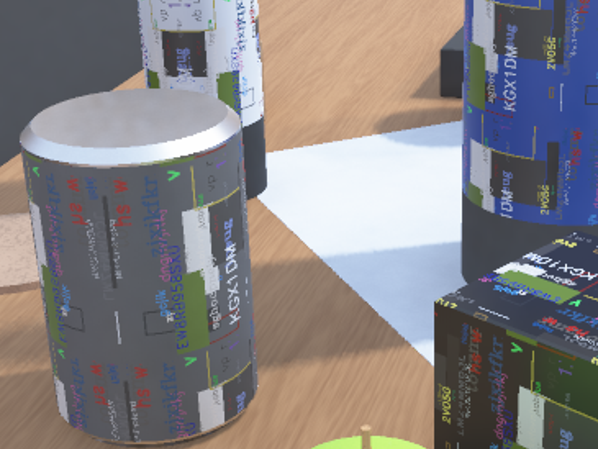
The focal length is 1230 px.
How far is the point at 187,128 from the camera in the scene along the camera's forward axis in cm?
40.0

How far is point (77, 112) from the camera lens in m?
0.422

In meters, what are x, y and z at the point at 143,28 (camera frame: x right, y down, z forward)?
(-0.077, -0.097, 0.617)

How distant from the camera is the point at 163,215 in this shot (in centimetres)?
39.2

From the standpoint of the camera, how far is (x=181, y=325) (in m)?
0.408

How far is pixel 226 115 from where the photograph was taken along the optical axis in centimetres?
41.2

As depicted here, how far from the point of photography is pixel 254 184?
644 mm

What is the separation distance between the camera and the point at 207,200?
0.399 m

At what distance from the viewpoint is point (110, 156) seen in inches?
15.13

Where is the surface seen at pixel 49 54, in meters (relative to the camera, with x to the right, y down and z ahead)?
(-0.206, -0.140, 1.026)

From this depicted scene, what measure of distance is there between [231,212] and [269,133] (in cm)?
33.8
